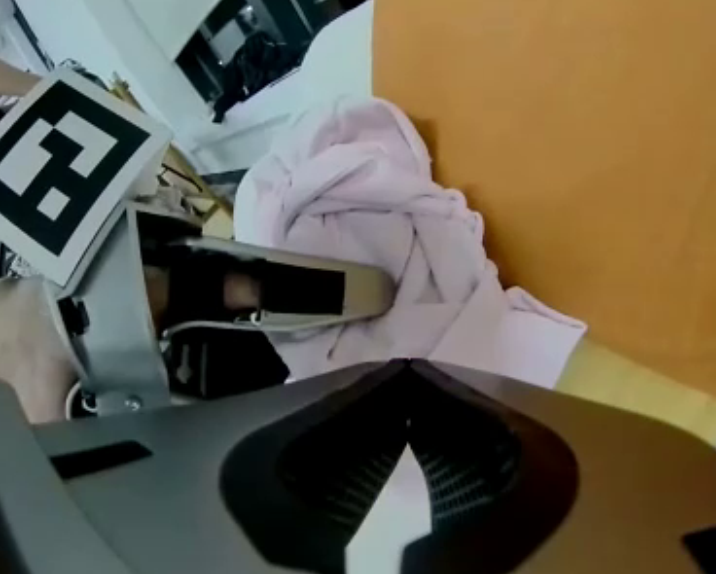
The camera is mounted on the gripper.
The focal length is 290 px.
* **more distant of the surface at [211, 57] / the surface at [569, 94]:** surface at [211, 57]
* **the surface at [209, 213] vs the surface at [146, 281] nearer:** surface at [146, 281]
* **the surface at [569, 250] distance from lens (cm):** 13
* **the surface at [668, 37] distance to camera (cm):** 5
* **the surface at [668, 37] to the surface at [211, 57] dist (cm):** 188
